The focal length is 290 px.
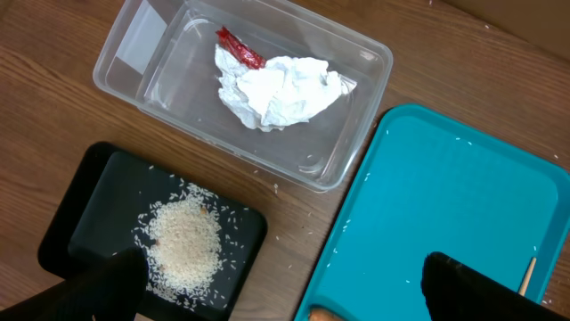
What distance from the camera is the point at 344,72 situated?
42.7cm

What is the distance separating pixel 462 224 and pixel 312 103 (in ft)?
0.92

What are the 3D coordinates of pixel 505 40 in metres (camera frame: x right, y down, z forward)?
(0.340, -0.187, 0.443)

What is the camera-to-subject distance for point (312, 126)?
42.9 centimetres

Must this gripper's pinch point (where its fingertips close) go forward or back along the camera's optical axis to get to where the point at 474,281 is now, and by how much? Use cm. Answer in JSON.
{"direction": "back", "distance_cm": 2.3}

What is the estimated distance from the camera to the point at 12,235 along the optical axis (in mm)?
422

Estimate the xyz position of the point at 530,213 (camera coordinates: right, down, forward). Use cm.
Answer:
(35.8, 7.7, 42.0)

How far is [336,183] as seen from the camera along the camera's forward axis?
338mm

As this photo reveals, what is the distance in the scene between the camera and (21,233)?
423mm

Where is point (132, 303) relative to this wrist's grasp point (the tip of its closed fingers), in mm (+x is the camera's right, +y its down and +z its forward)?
(-46, 9, -8)

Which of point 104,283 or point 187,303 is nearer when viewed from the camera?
point 104,283

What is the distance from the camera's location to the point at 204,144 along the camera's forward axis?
1.418 ft

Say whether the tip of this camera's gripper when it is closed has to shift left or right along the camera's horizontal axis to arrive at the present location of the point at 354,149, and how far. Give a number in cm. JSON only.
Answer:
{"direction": "right", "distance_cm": 7.9}

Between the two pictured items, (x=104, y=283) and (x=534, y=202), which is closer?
(x=104, y=283)

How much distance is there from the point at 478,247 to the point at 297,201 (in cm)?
27.3

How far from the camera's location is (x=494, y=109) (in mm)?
435

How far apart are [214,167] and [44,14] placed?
1.184 ft

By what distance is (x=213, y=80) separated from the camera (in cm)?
43.2

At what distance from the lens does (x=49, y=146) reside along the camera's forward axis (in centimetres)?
43.2

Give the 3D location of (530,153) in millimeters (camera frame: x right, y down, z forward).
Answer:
(364, -11, 427)

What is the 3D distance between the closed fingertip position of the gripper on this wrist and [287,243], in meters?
0.34

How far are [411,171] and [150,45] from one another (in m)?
0.41

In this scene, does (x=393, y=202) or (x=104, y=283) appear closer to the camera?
(x=104, y=283)

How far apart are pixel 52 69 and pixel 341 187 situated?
478mm

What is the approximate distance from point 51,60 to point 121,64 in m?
0.18
